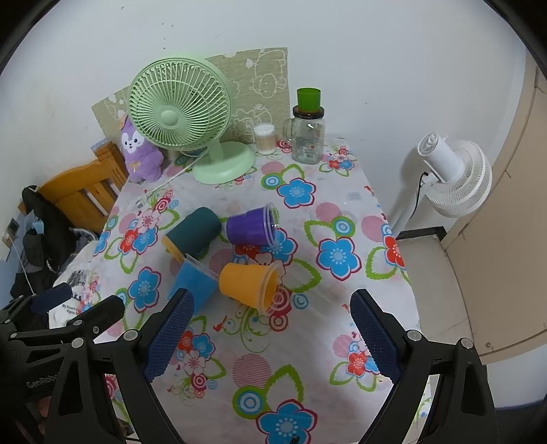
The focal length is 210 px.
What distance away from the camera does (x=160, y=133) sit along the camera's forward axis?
0.34 meters

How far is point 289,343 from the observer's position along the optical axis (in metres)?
0.28

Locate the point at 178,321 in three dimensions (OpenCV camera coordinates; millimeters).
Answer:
(-48, 45, 94)

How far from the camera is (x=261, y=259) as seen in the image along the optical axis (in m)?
0.37

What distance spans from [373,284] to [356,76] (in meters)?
0.53

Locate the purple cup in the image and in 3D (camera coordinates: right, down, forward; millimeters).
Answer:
(251, 230), at (-33, -5, 340)

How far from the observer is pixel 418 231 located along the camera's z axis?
1.14 meters

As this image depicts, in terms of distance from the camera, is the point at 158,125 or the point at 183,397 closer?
the point at 183,397

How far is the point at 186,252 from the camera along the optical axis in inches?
13.65

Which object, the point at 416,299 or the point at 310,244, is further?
the point at 416,299

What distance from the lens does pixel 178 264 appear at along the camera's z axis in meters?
0.38

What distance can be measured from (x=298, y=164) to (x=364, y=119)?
0.28m

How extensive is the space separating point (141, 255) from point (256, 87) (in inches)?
19.70

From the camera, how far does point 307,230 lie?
396 mm

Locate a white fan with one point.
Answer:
(451, 174)

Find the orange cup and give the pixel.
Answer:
(248, 285)

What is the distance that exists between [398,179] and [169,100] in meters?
0.83

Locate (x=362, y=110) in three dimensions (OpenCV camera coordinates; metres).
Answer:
(0.272, -0.370, 0.511)

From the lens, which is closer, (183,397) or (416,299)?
(183,397)

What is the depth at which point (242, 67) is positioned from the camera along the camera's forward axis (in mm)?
404
